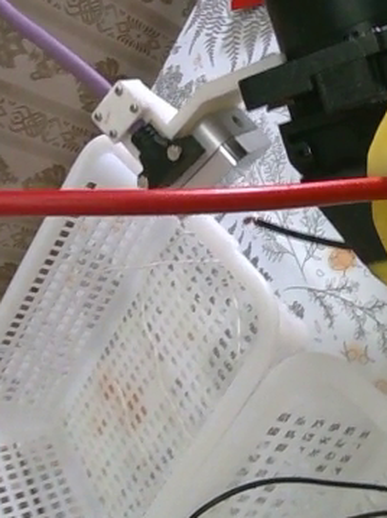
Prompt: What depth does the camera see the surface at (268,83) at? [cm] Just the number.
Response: 16.0

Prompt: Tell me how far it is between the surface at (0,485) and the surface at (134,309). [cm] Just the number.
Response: 20.0

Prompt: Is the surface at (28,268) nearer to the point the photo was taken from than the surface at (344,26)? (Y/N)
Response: N.

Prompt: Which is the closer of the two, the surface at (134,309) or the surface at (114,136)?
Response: surface at (114,136)

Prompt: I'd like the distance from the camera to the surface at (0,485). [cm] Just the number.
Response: 54.2

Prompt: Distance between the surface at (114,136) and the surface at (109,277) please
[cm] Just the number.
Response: 33.7

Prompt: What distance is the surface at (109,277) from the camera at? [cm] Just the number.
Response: 55.1

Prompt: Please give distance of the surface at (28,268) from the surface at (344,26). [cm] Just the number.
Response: 41.0

